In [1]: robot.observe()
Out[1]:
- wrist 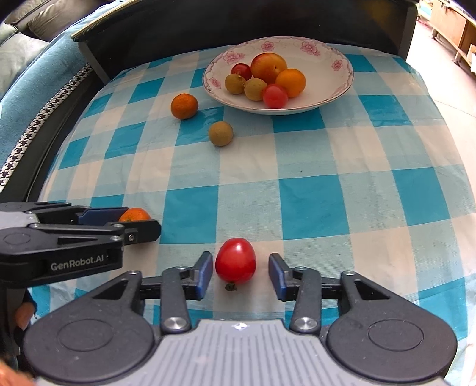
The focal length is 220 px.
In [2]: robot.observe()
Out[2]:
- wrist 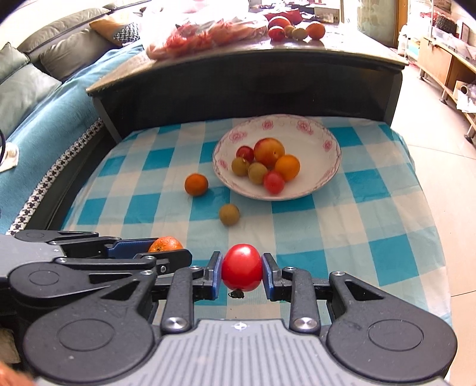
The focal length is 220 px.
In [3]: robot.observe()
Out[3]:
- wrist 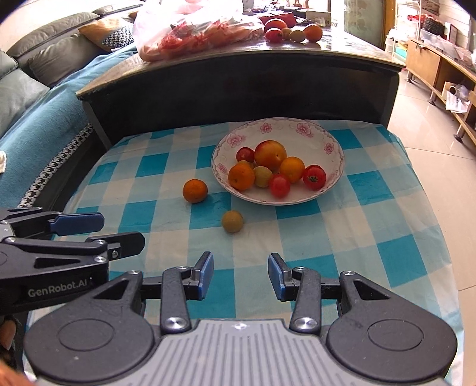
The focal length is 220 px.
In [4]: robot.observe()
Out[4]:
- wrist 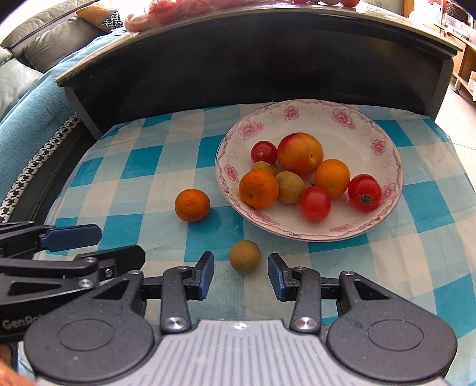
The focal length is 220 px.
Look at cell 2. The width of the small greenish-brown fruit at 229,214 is 26 millimetres.
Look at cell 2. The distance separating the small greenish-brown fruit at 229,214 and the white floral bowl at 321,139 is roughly 183 millimetres.
